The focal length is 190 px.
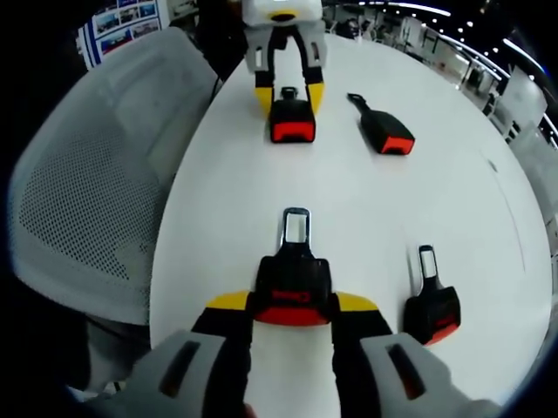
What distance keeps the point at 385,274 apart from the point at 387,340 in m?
0.085

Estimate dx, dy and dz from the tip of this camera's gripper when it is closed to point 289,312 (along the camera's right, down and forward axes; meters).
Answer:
(-0.001, -0.002, -0.027)

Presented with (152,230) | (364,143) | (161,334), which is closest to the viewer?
(161,334)

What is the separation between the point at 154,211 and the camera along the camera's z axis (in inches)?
7.02

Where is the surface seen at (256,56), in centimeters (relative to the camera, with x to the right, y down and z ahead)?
(-3.1, -17.9, 15.2)

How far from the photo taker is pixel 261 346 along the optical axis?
0.105 metres

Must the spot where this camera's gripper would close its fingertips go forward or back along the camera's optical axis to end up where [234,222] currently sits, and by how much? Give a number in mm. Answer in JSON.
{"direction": "forward", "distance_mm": 26}

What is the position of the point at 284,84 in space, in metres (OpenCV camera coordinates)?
(0.001, -0.239, 0.281)

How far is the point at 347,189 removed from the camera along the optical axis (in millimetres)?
164

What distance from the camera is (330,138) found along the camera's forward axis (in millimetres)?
199

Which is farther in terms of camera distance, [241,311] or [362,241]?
[362,241]

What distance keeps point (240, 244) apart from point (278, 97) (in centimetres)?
23.9

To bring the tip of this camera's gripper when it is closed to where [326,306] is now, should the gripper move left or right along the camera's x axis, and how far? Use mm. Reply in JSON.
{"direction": "right", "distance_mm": 22}

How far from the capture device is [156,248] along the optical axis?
0.141m

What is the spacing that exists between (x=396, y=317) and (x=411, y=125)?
0.278 meters

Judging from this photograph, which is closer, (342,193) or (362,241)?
(362,241)

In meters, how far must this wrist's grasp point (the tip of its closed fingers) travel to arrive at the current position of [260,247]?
0.044

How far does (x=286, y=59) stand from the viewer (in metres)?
0.381

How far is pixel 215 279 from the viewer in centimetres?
12.9

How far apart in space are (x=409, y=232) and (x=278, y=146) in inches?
6.33

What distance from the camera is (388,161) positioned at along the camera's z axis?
0.597 ft

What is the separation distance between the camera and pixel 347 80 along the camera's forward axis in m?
0.299

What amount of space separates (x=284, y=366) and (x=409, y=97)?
0.508 m

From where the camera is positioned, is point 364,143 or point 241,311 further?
point 364,143

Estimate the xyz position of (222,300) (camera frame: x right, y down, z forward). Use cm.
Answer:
(-3.3, 4.8, 8.8)

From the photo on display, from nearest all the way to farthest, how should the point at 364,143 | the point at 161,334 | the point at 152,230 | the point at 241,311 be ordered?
the point at 241,311, the point at 161,334, the point at 152,230, the point at 364,143

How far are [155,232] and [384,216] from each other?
23.9 centimetres
